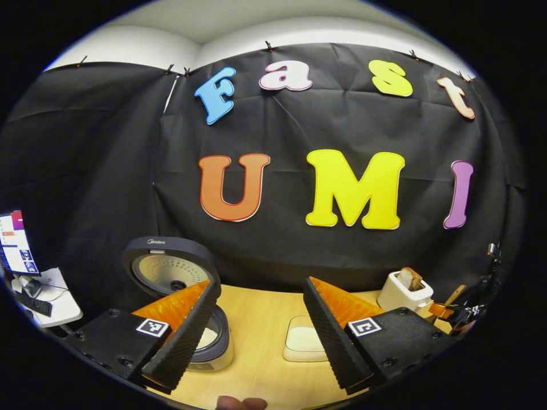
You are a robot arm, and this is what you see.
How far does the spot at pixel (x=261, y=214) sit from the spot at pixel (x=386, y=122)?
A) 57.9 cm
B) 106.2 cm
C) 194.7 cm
A) 57.9 cm
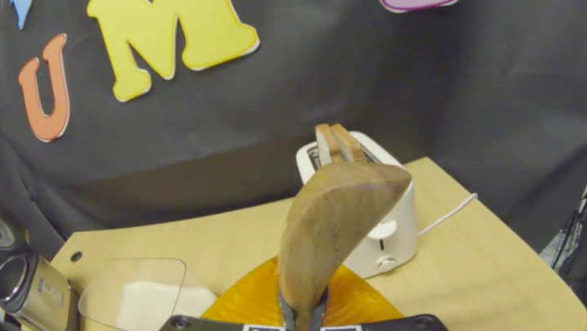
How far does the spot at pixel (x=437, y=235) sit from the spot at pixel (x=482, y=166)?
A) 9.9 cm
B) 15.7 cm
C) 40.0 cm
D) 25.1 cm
D) 25.1 cm
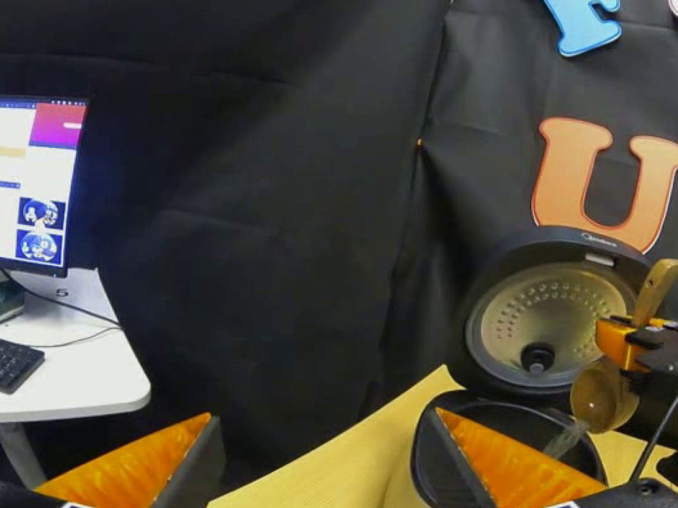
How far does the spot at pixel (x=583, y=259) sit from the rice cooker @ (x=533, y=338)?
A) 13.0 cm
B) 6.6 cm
A) 13.0 cm
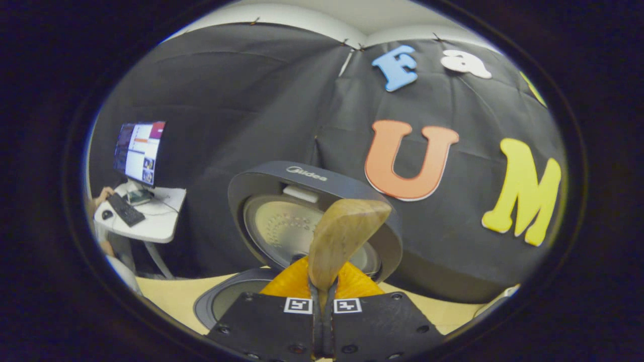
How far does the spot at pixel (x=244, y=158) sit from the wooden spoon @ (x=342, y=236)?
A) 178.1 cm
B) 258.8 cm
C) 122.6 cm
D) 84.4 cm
D) 84.4 cm
